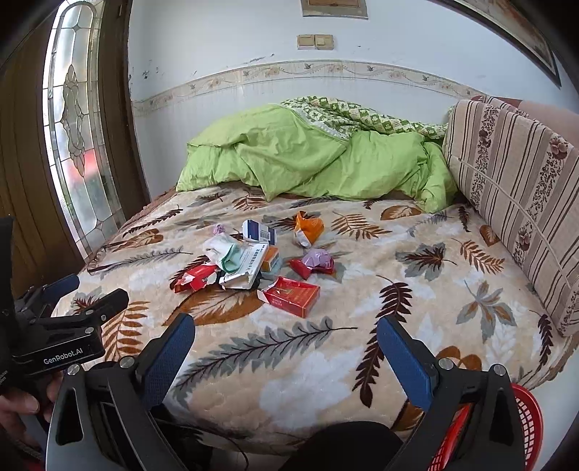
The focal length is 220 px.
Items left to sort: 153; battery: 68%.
Q1. The point at (261, 388): less than 17 centimetres from camera? Yes or no?
A1. no

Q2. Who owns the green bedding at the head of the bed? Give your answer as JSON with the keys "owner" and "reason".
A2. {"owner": null, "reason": "I can't tell who owns it from a photo."}

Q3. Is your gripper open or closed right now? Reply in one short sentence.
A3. My gripper is open.

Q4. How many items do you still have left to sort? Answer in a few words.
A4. 153 items left.

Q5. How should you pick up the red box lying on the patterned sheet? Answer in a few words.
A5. Grip its sides gently, without crushing.

Q6. In this image, which is closer: the orange wrapper seen at (307, 226) or the torn red packet seen at (195, 277)?
A6. the torn red packet

